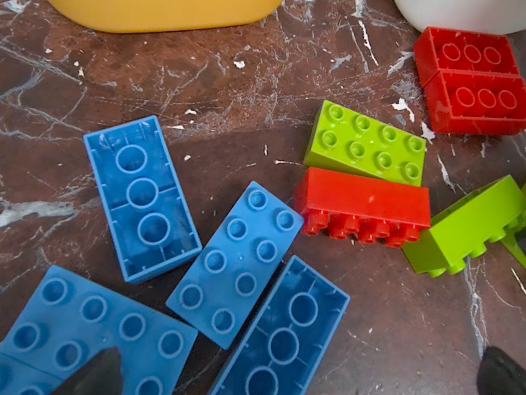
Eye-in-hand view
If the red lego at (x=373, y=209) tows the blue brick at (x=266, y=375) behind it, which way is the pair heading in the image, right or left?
Right

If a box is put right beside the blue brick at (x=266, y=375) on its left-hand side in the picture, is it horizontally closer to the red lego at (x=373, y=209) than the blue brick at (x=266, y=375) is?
No

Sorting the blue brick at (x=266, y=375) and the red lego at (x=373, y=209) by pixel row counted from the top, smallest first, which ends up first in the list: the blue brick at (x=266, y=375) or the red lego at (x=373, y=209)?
The red lego

